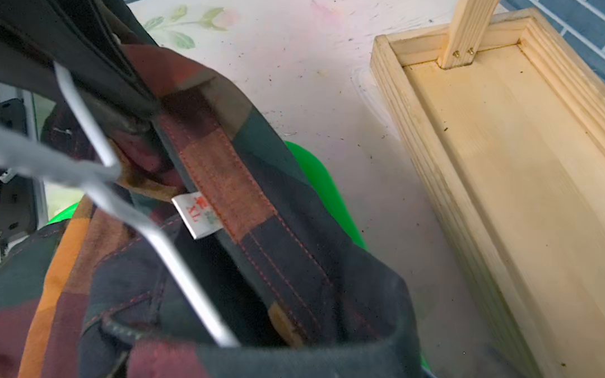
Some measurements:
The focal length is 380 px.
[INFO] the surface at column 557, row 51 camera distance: 480 mm
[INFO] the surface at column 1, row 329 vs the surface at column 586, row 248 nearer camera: the surface at column 1, row 329
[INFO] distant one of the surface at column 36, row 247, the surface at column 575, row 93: the surface at column 575, row 93
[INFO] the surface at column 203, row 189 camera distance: 138 mm
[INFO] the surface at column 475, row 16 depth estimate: 454 mm
